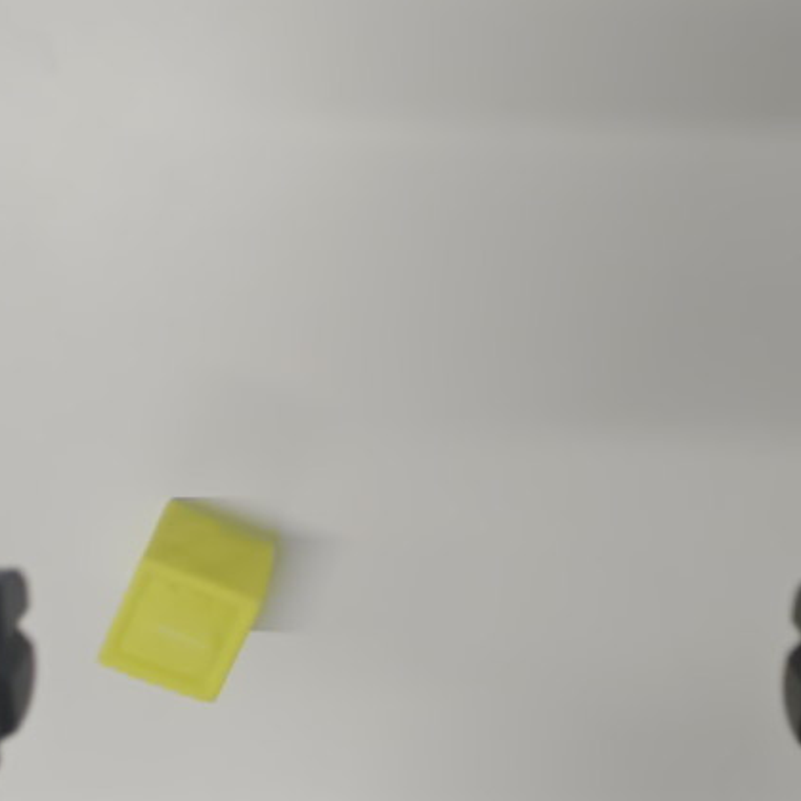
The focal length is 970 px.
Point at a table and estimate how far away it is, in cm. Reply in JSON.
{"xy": [421, 169], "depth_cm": 41.1}
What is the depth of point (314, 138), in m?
0.406
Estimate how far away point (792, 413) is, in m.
0.449
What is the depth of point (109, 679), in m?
0.482
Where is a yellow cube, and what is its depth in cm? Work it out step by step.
Location: (188, 601)
Edges: (156, 683), (234, 513)
Size in pixels = sqrt((234 - 156)^2 + (683 - 513)^2) = 187 px
Real size ≈ 8.1 cm
Depth = focal length * real size / size in pixels = 970 * 8.1 / 187 = 42.0 cm
